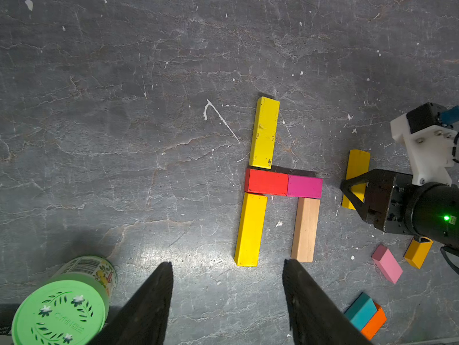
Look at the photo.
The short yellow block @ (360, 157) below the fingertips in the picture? No.
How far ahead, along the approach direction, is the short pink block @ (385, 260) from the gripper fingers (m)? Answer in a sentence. Measured along the approach axis, the fingertips are short of the short pink block @ (385, 260) by 0.162 m.
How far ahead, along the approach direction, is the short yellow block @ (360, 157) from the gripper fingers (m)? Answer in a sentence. Measured along the approach axis, the fingertips are short of the short yellow block @ (360, 157) by 0.221 m.
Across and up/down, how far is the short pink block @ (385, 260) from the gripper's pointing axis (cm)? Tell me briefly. It's 26.8 cm to the right and 19.5 cm down.
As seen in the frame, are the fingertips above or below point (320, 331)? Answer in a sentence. In the frame, the fingertips are above point (320, 331).
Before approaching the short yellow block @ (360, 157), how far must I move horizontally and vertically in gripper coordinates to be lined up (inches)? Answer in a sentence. The gripper should go 8.4 in to the right and 1.6 in down.
